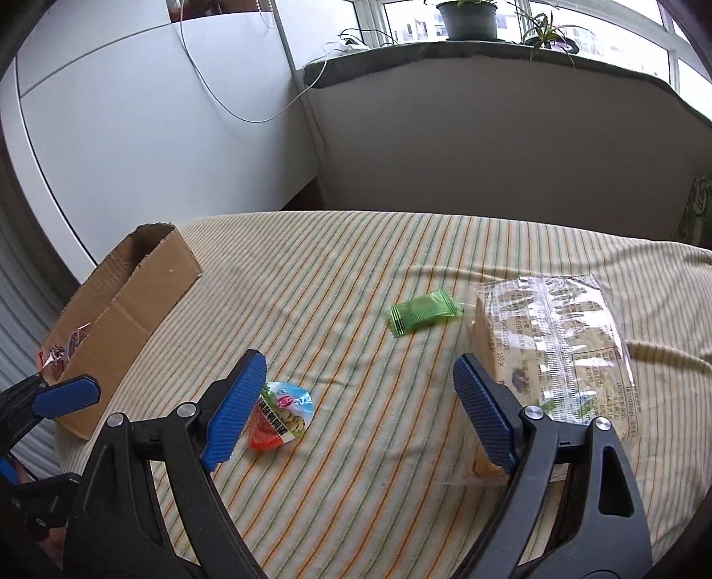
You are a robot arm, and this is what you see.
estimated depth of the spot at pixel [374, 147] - 63.8 cm.
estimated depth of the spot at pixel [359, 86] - 52.8 cm.
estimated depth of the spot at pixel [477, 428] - 7.9 cm.
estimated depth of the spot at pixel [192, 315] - 23.0 cm.
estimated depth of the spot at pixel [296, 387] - 14.7 cm.
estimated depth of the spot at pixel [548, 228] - 20.7 cm.
